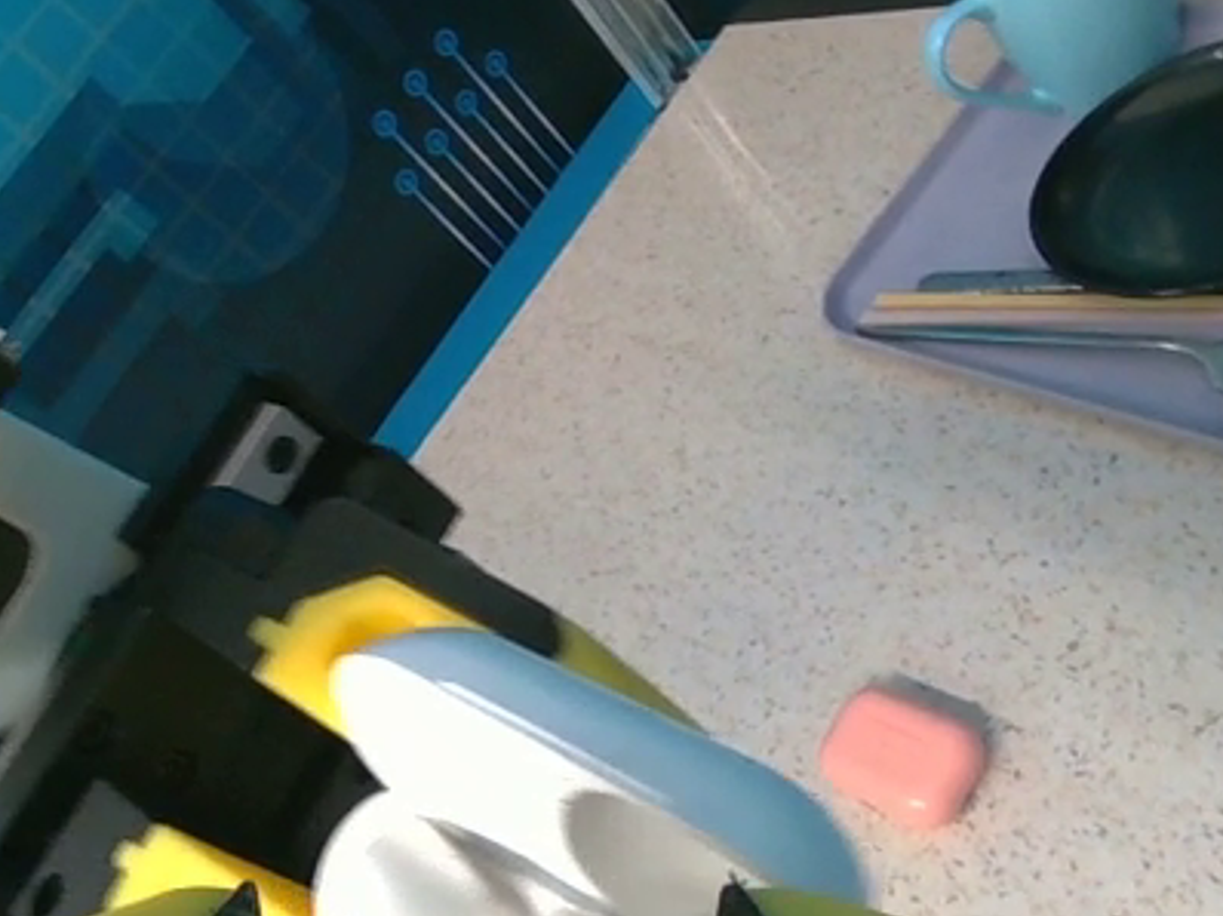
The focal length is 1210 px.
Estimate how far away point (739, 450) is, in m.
0.622
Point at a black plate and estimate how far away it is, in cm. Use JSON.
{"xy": [1212, 170], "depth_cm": 50.7}
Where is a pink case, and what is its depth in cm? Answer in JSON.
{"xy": [898, 754], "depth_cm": 45.0}
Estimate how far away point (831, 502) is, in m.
0.564
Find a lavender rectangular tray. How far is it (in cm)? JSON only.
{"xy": [960, 210], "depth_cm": 60.5}
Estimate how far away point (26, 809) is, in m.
0.157
